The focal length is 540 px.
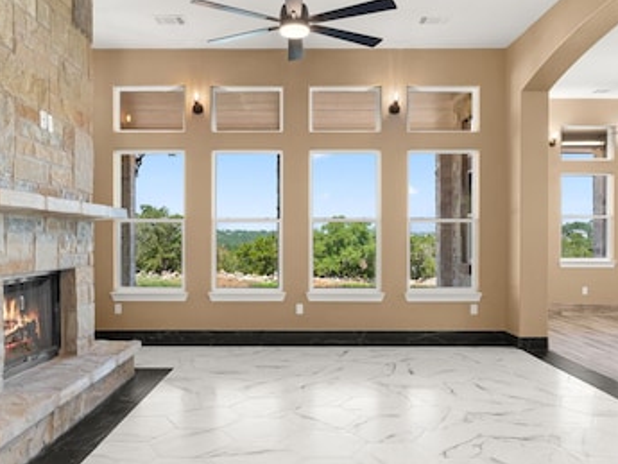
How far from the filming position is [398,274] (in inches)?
256

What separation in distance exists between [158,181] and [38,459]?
13.3 ft

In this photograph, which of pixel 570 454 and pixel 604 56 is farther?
pixel 604 56

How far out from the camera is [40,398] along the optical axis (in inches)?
122

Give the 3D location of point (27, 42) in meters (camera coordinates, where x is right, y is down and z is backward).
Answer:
(-1.87, -1.26, -3.46)

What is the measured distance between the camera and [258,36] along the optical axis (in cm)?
590

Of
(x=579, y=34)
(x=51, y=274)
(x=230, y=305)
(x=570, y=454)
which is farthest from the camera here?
(x=230, y=305)

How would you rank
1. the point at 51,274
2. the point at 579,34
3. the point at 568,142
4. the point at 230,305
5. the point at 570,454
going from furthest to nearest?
the point at 568,142 → the point at 230,305 → the point at 579,34 → the point at 51,274 → the point at 570,454

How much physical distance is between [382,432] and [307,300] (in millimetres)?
2943

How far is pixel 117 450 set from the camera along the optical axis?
128 inches

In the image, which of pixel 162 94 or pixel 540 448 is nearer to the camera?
pixel 540 448

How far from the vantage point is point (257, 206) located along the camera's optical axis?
21.5 feet

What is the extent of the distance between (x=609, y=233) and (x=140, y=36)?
26.0ft

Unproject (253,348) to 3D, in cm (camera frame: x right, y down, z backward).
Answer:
(-65, 135, -618)

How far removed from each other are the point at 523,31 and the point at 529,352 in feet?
11.6

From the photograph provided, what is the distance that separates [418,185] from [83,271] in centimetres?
416

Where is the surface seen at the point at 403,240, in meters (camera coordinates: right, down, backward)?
(1.13, 0.11, -6.52)

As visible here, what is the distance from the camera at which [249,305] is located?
642cm

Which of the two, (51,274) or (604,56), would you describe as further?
(604,56)

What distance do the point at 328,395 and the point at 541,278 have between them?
3163 mm

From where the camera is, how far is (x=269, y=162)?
6608 mm

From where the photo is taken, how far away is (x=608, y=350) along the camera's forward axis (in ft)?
20.7

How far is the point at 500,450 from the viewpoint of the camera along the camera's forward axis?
10.9 feet
